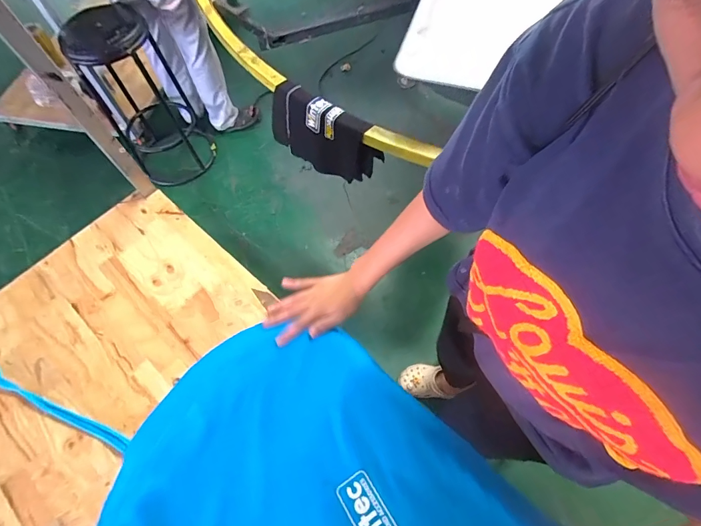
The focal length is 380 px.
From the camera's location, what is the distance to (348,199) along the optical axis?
185.3 cm

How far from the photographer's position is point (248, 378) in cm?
60.5

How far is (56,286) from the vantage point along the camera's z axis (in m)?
0.723

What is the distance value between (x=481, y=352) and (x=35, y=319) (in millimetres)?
776

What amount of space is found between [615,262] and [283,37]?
179.8cm

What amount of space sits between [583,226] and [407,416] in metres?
0.434

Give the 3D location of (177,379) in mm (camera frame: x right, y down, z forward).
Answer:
(-288, 194, 637)

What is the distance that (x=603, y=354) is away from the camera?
0.263 meters

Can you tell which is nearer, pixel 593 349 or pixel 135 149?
pixel 593 349

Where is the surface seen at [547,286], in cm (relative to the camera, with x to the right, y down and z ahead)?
(14.6, 1.8, 28.4)

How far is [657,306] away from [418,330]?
1.310 meters

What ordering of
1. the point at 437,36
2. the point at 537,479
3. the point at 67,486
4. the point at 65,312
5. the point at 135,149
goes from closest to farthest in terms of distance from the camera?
the point at 67,486
the point at 65,312
the point at 537,479
the point at 437,36
the point at 135,149

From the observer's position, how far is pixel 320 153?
3.809ft

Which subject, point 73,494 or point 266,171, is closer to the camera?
point 73,494

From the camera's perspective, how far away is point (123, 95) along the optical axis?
5.738 feet

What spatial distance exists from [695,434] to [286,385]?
49.3cm

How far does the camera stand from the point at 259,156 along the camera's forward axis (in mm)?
1921

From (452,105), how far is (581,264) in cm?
188.2

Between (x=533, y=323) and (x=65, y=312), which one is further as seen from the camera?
(x=65, y=312)

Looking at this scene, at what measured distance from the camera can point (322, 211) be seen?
182.6 centimetres

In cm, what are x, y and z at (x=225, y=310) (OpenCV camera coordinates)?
(-22.6, 8.5, 69.0)

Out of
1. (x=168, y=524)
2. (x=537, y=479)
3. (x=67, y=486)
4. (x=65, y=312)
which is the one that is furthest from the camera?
(x=537, y=479)

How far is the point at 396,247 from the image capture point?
23.74 inches
